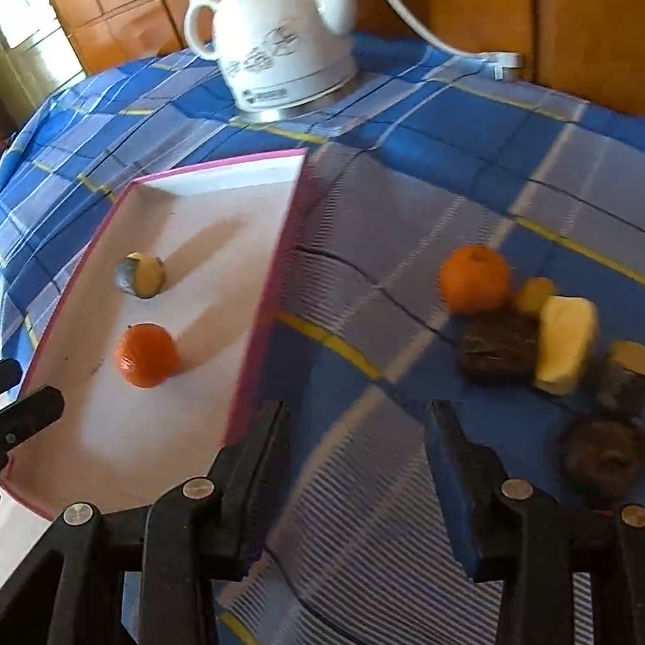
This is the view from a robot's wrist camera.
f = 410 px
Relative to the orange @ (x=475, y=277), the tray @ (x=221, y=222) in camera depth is farther.
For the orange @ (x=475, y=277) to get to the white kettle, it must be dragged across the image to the left.
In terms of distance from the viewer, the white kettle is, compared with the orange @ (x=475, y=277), farther.
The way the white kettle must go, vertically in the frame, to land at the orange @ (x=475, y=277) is down.
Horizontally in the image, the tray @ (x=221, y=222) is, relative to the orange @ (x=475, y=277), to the left.
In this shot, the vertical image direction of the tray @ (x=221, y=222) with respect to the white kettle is down.
